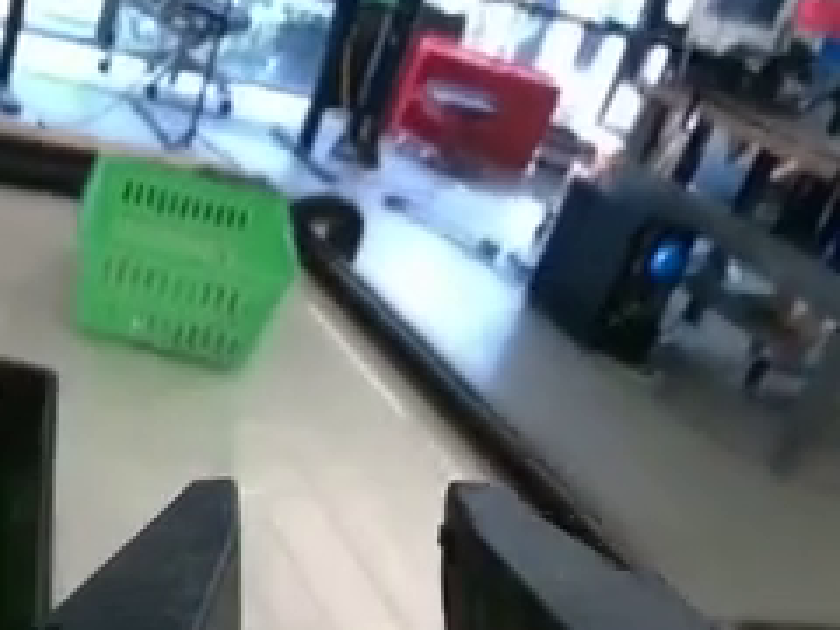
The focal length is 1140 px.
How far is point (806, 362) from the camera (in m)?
3.53
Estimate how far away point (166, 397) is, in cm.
53.4
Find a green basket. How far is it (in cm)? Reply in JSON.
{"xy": [176, 274], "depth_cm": 55.1}
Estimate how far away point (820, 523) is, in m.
2.96
